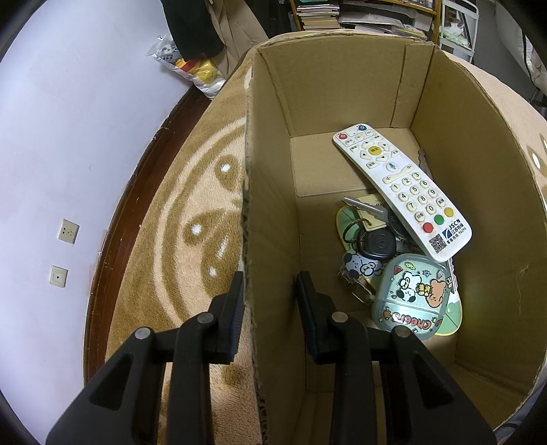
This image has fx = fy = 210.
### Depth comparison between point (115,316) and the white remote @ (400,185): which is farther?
Point (115,316).

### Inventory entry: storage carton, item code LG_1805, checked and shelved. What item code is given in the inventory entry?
LG_1805

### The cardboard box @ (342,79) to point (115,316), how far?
36.8 cm.

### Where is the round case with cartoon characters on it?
In the cardboard box

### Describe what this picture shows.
An open cardboard box holding a remote, a round cartoon-decorated case and other small items sits on a tan patterned fabric, with black gripper fingers in the foreground.

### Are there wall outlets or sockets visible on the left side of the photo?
Yes, two small square ones are on the white wall.

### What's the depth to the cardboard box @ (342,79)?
13.0 cm.

